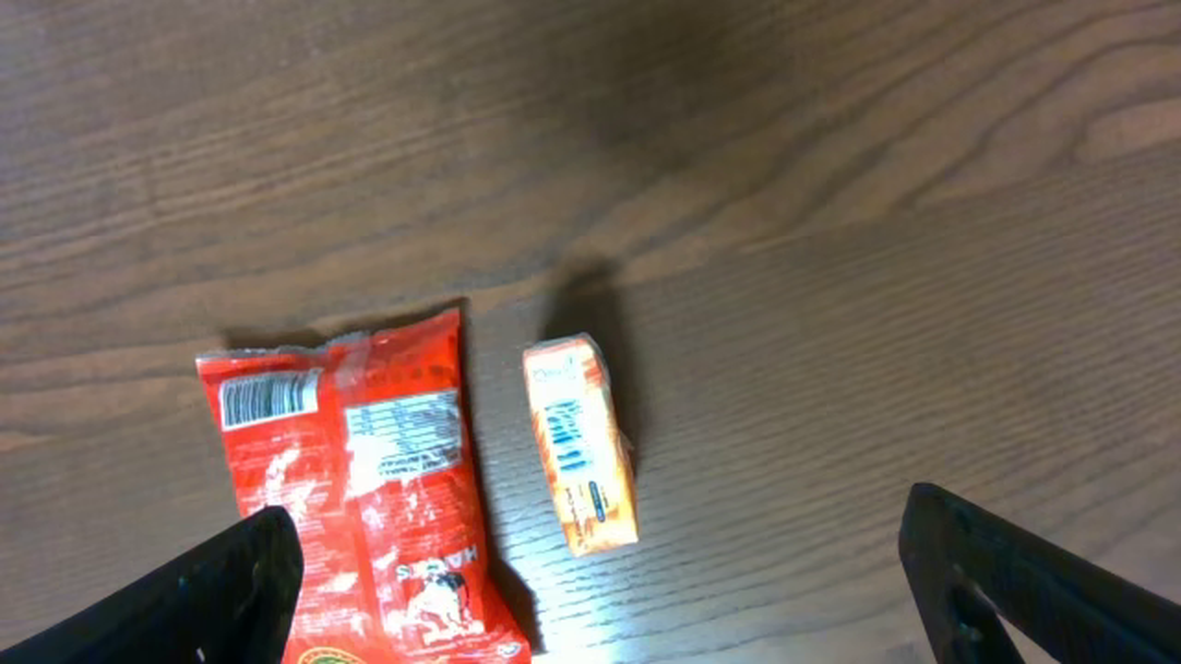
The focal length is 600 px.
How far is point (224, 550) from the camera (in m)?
0.08
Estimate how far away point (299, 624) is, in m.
0.24
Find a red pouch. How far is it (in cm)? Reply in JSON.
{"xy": [338, 415], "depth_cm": 23.2}
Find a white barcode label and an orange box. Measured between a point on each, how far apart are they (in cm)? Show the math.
White barcode label: at (264, 397), depth ≈ 23.5 cm
Orange box: at (567, 384), depth ≈ 20.7 cm
Difference across the image ≈ 12.1 cm
Depth difference = 23.5 - 20.7 = 2.8 cm
Straight-line distance = √(difference across the image² + depth difference²) = √(12.1² + 2.8²) = 12.4 cm
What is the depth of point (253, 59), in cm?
26.3
